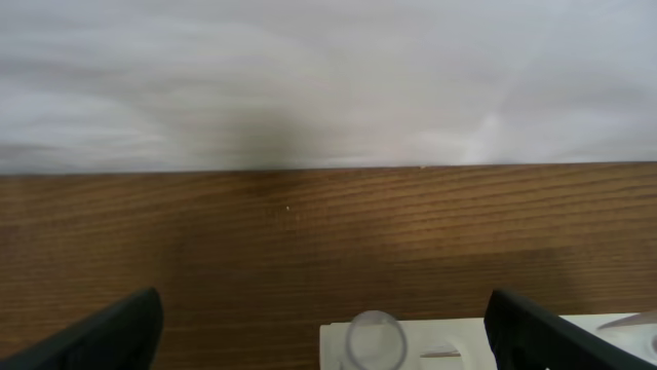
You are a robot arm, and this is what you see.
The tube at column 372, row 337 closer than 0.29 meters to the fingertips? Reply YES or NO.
YES
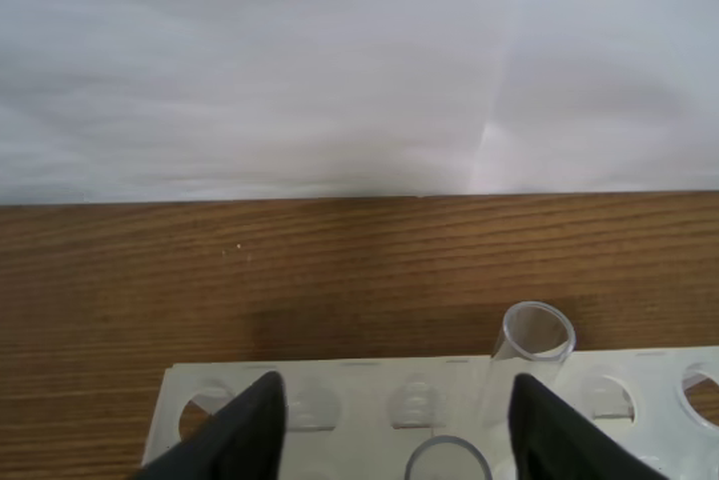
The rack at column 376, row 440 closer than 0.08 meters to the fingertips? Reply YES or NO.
YES
